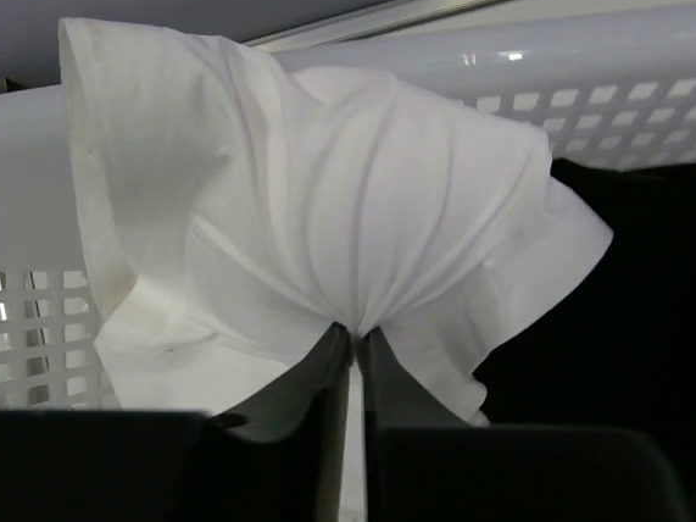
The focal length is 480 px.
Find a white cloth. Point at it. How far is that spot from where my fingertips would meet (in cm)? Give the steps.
Where the fingertips would meet: pixel (357, 334), depth ≈ 14.9 cm
White cloth: pixel (262, 204), depth ≈ 14.0 cm
Forward = object depth - fingertip depth = 14.0 - 14.9 = -0.9 cm
Right of the fingertips ≈ -2.7 cm
Down from the fingertips ≈ -3.9 cm
Distance = √(forward² + right² + down²) = √((-0.9)² + (-2.7)² + (-3.9)²) = 4.8 cm
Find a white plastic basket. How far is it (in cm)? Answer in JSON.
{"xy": [663, 85], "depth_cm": 13.3}
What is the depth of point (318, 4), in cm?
24.9
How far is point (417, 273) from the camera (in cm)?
13.9
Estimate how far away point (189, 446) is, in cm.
3.2
